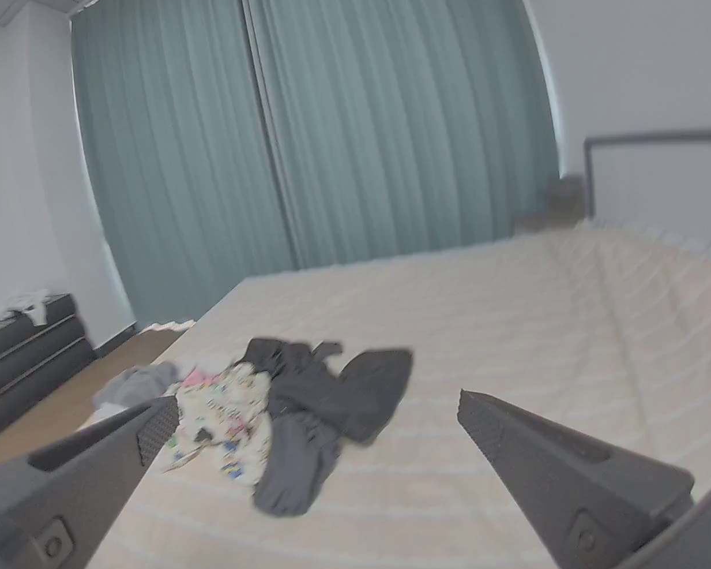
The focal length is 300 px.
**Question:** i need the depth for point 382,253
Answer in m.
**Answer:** Around 1.85 m.

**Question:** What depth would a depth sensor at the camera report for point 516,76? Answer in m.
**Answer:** Around 1.44 m.

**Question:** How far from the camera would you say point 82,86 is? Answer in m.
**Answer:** Around 1.42 m.

